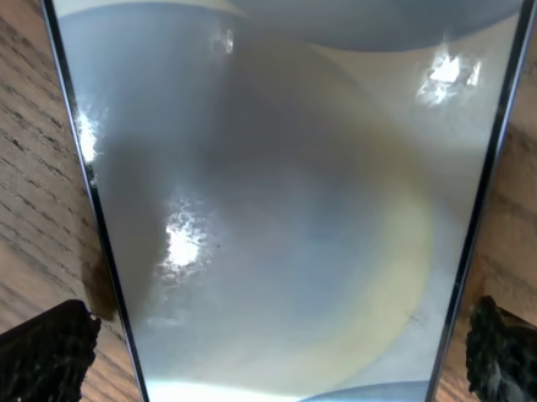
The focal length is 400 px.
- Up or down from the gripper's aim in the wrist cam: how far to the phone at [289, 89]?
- up by 5.7 centimeters
